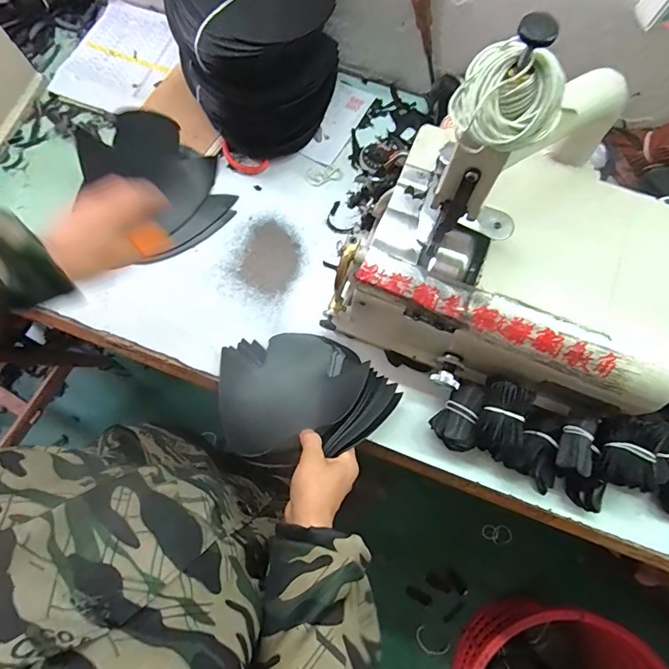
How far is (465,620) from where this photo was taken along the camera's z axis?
1.149 m

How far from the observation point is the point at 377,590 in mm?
1225

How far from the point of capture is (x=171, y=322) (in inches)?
23.51

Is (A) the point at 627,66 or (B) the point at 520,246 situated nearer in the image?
(B) the point at 520,246

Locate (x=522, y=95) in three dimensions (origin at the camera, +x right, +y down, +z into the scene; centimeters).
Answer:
(12.1, -15.3, 27.5)

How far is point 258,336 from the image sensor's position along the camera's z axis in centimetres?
58.4

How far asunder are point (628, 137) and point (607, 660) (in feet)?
3.604

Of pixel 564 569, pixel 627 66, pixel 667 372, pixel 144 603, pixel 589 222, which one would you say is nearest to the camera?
pixel 144 603

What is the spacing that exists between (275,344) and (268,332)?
0.083ft

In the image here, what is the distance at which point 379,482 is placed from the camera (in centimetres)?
120.2

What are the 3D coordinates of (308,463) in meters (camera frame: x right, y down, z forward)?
(-0.027, 0.134, 0.446)

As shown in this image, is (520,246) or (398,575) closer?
(520,246)

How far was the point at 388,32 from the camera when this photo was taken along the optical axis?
24.52 inches

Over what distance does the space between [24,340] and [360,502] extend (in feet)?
3.216

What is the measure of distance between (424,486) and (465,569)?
0.810 ft

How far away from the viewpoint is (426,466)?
54.4 centimetres

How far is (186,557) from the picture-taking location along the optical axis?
0.315m

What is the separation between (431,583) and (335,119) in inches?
47.72

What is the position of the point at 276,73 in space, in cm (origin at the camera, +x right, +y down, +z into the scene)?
(-7.0, -31.8, 52.1)

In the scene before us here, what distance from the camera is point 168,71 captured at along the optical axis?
26.93 inches

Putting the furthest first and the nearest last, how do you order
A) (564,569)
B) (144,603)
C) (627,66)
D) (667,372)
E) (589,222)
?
(564,569) > (627,66) > (589,222) > (667,372) > (144,603)

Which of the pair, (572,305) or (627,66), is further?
(627,66)

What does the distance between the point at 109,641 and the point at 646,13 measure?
2.307 feet
